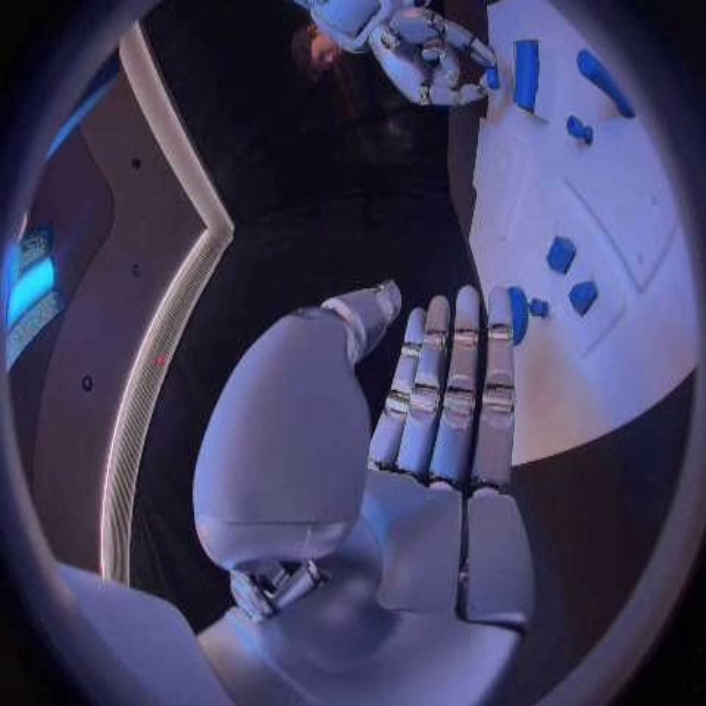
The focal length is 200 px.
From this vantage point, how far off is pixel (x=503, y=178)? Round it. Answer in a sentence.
The camera sees pixel (x=503, y=178) at a depth of 19 cm.
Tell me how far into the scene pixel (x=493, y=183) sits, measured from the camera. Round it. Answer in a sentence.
Pixel (x=493, y=183) sits 22 cm from the camera.
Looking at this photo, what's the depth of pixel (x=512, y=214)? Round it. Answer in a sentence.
The image puts pixel (x=512, y=214) at a depth of 19 cm.
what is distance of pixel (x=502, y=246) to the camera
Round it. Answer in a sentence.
The distance from the camera to pixel (x=502, y=246) is 23 cm.
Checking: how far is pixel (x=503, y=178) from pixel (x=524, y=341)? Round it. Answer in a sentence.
A string stretched from pixel (x=503, y=178) to pixel (x=524, y=341) would measure 19 cm.
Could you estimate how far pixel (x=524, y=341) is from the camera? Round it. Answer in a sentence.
From the lens, pixel (x=524, y=341) is about 19 cm away.
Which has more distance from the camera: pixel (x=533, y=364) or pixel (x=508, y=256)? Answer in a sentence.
Between pixel (x=533, y=364) and pixel (x=508, y=256), the one that lies farther from the camera is pixel (x=508, y=256).
